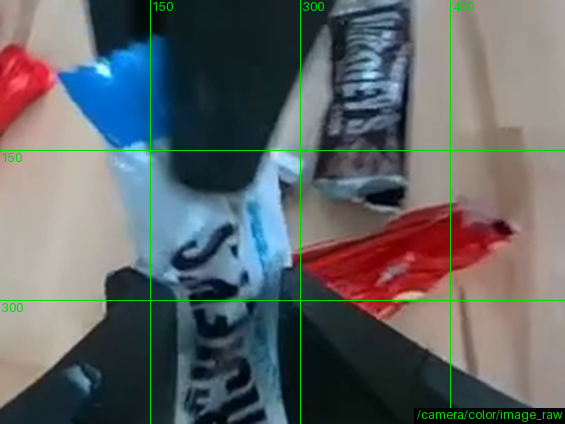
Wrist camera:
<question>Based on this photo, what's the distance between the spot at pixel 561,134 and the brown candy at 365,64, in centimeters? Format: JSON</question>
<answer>{"estimate_cm": 6.3}</answer>
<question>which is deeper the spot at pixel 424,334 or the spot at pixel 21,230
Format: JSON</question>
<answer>{"estimate": "spot at pixel 21,230"}</answer>
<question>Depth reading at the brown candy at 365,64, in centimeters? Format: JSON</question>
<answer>{"estimate_cm": 22.9}</answer>
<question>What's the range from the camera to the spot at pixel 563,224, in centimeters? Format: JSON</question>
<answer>{"estimate_cm": 20.4}</answer>
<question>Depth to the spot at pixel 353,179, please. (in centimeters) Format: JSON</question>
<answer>{"estimate_cm": 21.1}</answer>
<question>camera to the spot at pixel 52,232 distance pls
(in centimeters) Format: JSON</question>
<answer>{"estimate_cm": 24.0}</answer>
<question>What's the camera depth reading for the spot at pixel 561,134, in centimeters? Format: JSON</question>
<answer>{"estimate_cm": 21.6}</answer>
